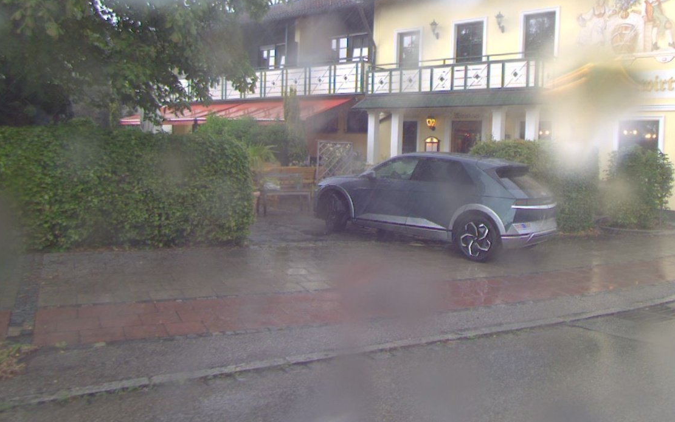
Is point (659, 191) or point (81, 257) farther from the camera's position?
point (659, 191)

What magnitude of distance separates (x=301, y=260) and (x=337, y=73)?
13.6m

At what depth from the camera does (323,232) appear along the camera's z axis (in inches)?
417

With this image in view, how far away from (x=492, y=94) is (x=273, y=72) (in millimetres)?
9971

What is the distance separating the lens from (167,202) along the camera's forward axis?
344 inches

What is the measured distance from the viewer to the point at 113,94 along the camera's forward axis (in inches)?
398

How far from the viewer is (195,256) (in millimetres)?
8792

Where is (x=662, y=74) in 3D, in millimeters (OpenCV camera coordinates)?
(8047, -3233, 14312)

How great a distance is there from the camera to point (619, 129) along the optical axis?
1518 cm

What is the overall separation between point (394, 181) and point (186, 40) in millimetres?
4170

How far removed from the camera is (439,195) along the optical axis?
9644 mm

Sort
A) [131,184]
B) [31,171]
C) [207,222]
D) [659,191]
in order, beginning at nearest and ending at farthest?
[31,171], [131,184], [207,222], [659,191]

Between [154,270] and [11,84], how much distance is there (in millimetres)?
3311

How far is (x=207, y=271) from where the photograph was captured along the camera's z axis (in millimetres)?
8748

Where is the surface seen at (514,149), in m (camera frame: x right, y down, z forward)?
(3.55, -1.18, 11.83)

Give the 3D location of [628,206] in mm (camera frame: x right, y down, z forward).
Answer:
(6555, -103, 13216)

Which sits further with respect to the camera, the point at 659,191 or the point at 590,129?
the point at 590,129

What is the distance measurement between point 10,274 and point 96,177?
163 centimetres

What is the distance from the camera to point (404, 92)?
19540 mm

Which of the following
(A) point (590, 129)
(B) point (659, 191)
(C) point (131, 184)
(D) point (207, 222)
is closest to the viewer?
(C) point (131, 184)

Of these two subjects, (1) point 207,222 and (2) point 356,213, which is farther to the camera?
(2) point 356,213

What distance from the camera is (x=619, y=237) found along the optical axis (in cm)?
1237

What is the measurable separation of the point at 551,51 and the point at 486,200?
8.89 meters
